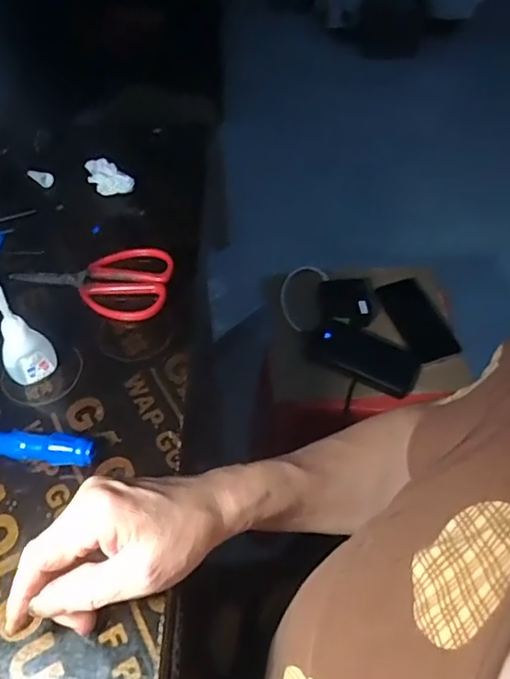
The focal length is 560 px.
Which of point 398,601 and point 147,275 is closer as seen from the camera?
point 398,601

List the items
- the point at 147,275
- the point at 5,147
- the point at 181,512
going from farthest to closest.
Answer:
the point at 5,147, the point at 147,275, the point at 181,512

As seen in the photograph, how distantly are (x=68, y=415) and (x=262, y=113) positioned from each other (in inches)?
16.27

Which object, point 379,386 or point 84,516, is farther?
point 379,386

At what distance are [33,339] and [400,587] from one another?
0.300 meters

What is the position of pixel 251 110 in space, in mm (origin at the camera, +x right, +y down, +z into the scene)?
(-4, -262, 634)

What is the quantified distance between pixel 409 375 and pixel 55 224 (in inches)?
21.08

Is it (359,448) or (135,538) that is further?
(359,448)

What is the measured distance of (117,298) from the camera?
485 mm

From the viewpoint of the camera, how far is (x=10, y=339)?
1.313ft

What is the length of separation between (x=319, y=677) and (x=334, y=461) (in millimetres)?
146

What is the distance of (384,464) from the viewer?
390mm

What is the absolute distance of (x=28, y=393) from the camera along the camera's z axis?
17.01 inches

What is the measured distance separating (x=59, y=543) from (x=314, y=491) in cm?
15.9

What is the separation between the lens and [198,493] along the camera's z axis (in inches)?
13.00

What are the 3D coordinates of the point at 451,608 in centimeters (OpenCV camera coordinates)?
(7.7, 10.5, 22.1)

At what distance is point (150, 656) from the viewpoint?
0.323 metres

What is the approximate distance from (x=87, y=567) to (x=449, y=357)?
0.666 meters

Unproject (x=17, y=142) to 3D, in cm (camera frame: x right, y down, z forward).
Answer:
(-26.3, -21.8, 61.3)

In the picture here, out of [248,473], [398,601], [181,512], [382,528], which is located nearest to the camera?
[398,601]

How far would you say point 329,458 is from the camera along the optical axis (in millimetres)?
386

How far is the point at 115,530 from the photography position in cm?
29.8

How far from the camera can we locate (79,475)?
0.392 m
